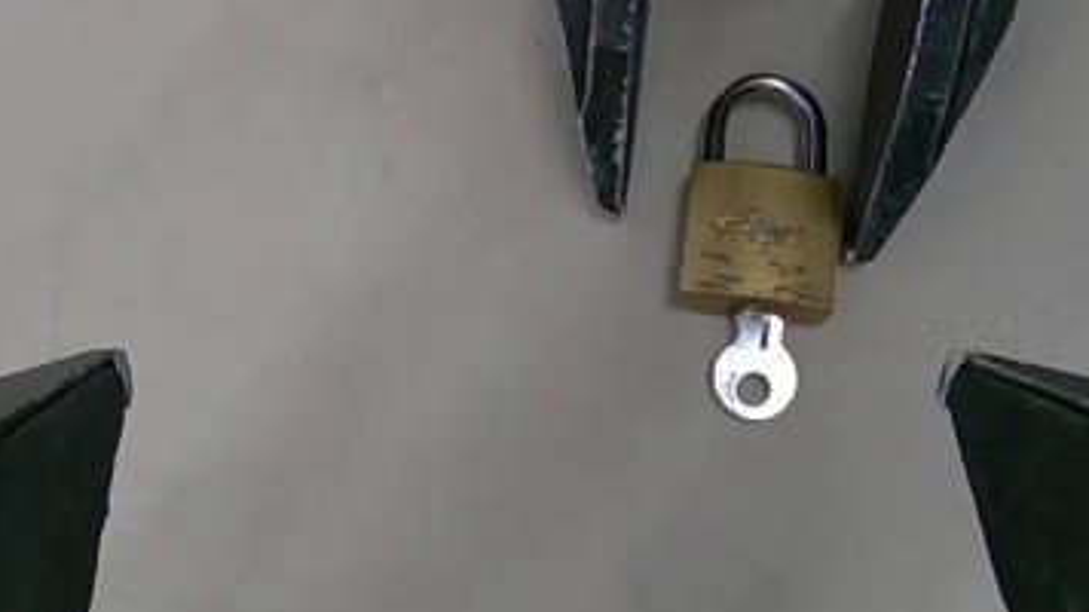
What's the camera's distance to the padlock at (760,246) in mm? 184 millimetres
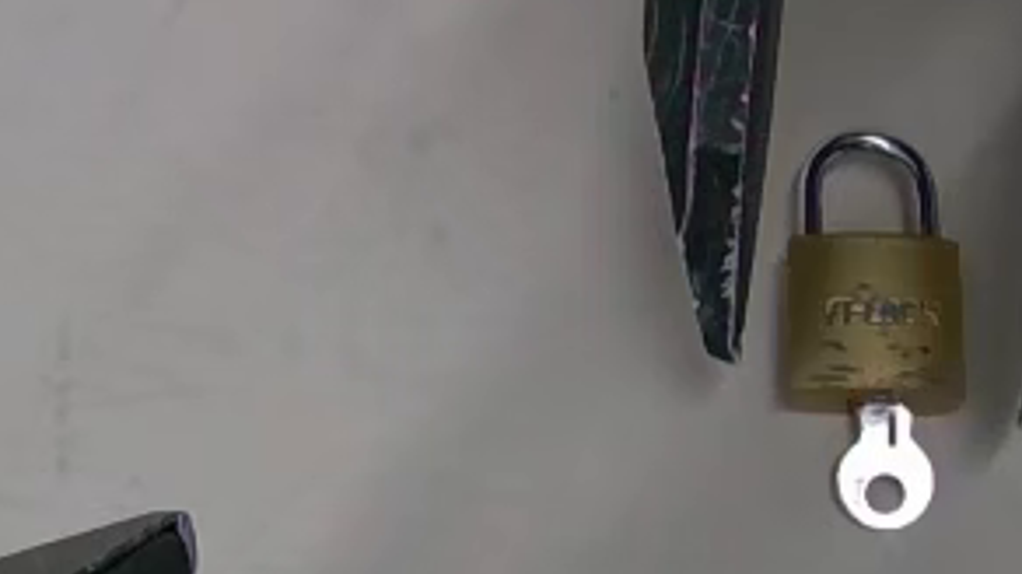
What's the camera's distance to the padlock at (869,334) in mm? 179 millimetres
